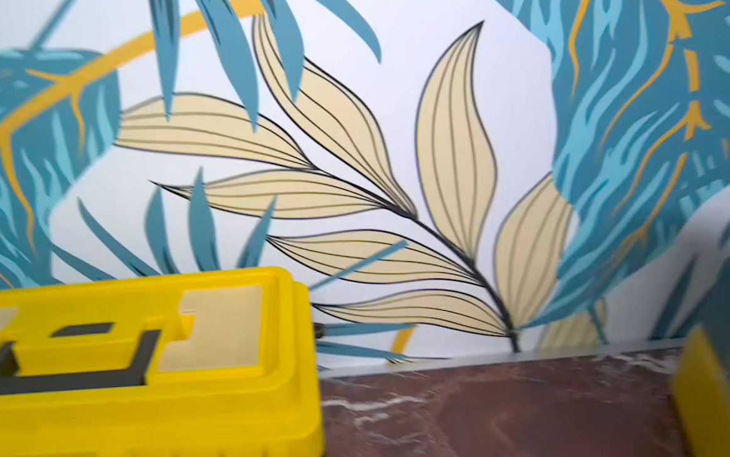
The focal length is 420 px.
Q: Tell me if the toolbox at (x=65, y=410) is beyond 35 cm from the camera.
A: No
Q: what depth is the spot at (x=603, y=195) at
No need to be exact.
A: About 52 cm
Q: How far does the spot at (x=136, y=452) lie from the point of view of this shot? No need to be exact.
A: About 22 cm
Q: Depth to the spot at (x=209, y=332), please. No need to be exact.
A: About 28 cm
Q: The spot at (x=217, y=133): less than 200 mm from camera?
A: No
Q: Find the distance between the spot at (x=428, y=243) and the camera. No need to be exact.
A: About 50 cm
